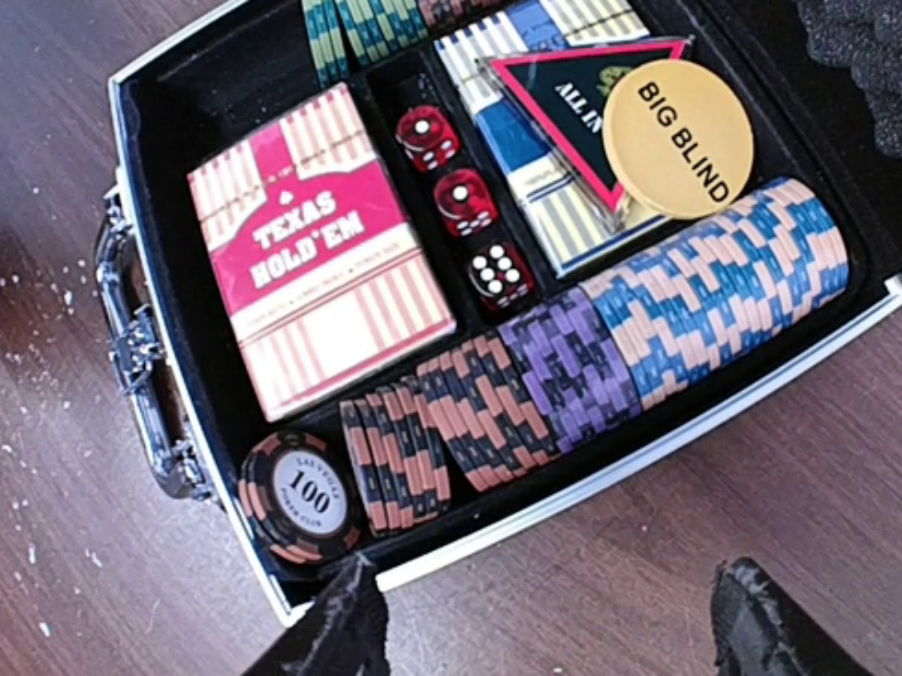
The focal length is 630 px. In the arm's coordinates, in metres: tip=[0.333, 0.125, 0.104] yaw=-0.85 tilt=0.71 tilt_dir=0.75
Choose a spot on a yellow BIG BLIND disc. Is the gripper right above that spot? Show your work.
Yellow BIG BLIND disc: pixel (680, 137)
Spot straight below the gripper: (558, 525)
Error right in the picture ≈ 0.037 m
Error up in the picture ≈ 0.109 m
Picture right, in the arm's axes = (cos(yaw), sin(yaw)) = (cos(-0.85), sin(-0.85)) = (0.660, -0.751)
Picture up, in the arm's axes = (-sin(yaw), cos(yaw)) = (0.751, 0.660)
Move = error right × picture right + error up × picture up = 0.037 × (0.660, -0.751) + 0.109 × (0.751, 0.660) = (0.106, 0.044) m
Target = tip + move = (0.333, 0.125) + (0.106, 0.044) = (0.439, 0.169) m
Distance to move = √(0.106² + 0.044²) = 0.115 m
Lined up (within 0.02 m)? 0.115 ≥ 0.02, so no
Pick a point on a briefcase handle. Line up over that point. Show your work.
Briefcase handle: pixel (129, 358)
Spot straight below the gripper: (558, 525)
Error right in the picture ≈ -0.142 m
Error up in the picture ≈ 0.048 m
Picture right, in the arm's axes = (cos(yaw), sin(yaw)) = (cos(-0.85), sin(-0.85)) = (0.660, -0.751)
Picture up, in the arm's axes = (-sin(yaw), cos(yaw)) = (0.751, 0.660)
Move = error right × picture right + error up × picture up = -0.142 × (0.660, -0.751) + 0.048 × (0.751, 0.660) = (-0.058, 0.138) m
Target = tip + move = (0.333, 0.125) + (-0.058, 0.138) = (0.275, 0.263) m
Distance to move = √((-0.058)² + 0.138²) = 0.150 m
Lined up already (within 0.02 m)? 0.150 ≥ 0.02, so no
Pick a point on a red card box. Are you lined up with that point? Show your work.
Red card box: pixel (321, 247)
Spot straight below the gripper: (558, 525)
Error right in the picture ≈ -0.069 m
Error up in the picture ≈ 0.082 m
Picture right, in the arm's axes = (cos(yaw), sin(yaw)) = (cos(-0.85), sin(-0.85)) = (0.660, -0.751)
Picture up, in the arm's axes = (-sin(yaw), cos(yaw)) = (0.751, 0.660)
Move = error right × picture right + error up × picture up = -0.069 × (0.660, -0.751) + 0.082 × (0.751, 0.660) = (0.016, 0.106) m
Target = tip + move = (0.333, 0.125) + (0.016, 0.106) = (0.349, 0.231) m
Distance to move = √(0.016² + 0.106²) = 0.107 m
Lined up (within 0.02 m)? 0.107 ≥ 0.02, so no
